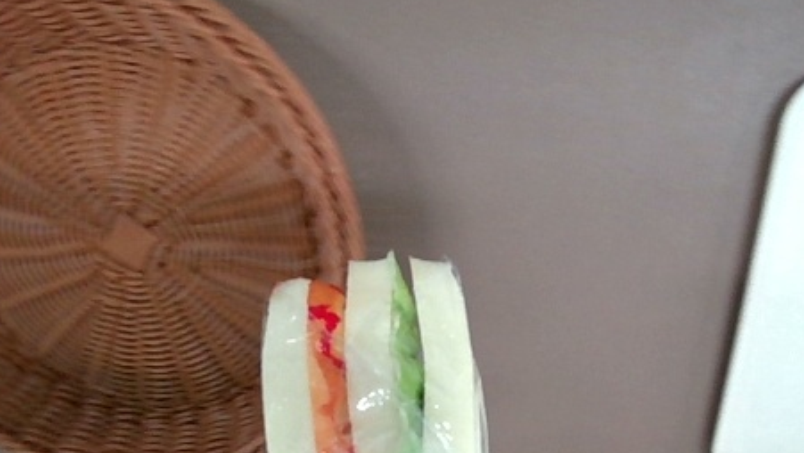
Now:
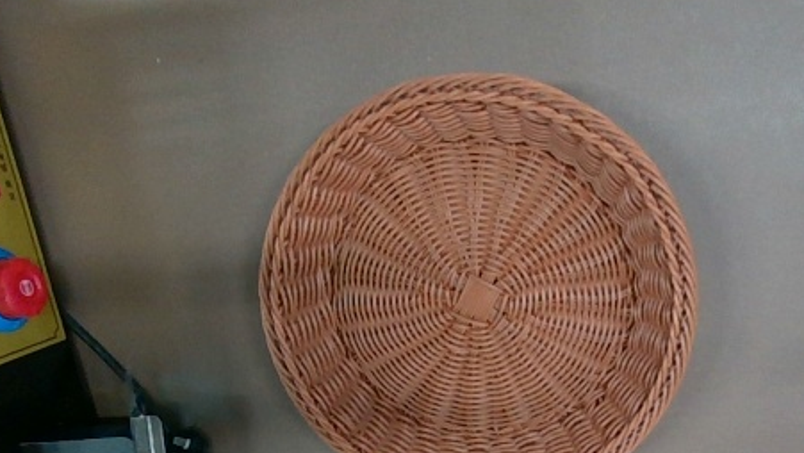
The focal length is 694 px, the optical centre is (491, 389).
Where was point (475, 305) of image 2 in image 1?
[126, 249]
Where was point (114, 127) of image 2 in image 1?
out of view
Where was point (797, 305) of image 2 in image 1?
[509, 310]
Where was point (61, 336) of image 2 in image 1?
out of view
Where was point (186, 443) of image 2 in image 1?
out of view
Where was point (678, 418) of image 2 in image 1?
hidden
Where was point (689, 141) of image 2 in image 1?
[396, 97]
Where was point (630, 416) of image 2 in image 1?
hidden
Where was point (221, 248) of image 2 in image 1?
out of view
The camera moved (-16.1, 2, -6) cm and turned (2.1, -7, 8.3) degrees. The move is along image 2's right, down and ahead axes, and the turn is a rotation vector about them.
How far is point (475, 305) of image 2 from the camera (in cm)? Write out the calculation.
Match in image 1: (126, 249)
Lens distortion: small
Corrected for the turn = (126, 249) rotated by (-2.1, 7, -8.3) degrees = (216, 327)
Parallax in x = 216 - 475 = -259 px
Pixels from centre = 216 - 491 = -275 px
Depth = (focal length × move right - pixels from centre × move ahead) / parallax = (694 × (-16.1) - (-275) × (-6)) / (-259) = (-11173.4 - 1650) / (-259) = -12823.4 / (-259) = 49.5 cm
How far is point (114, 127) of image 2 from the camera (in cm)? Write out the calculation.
Match in image 1: out of view, so can't triangulate
Estimated depth ≈ 49.7 cm
